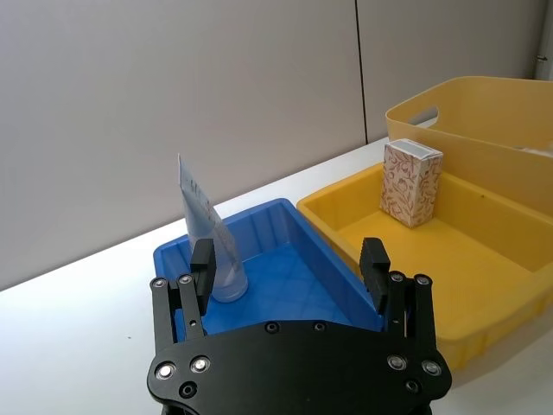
<question>Now determine: pixel <462, 221> or pixel <250, 30>, which is farther from the camera?</question>
<answer>pixel <250, 30></answer>
<question>Guess how far pixel <409, 264> is from the lens. I need it in mm.</question>
<answer>386 mm</answer>
<question>I want to know how far pixel <34, 248> is from the camera. I need it in mm.</question>
<answer>483 mm</answer>
<question>What distance is pixel <33, 120> from the camera at, in mm?</question>
<answer>408 mm</answer>
<question>How do pixel <166, 344> and pixel <203, 218> compare, which is closer to the camera?</question>
<answer>pixel <166, 344></answer>
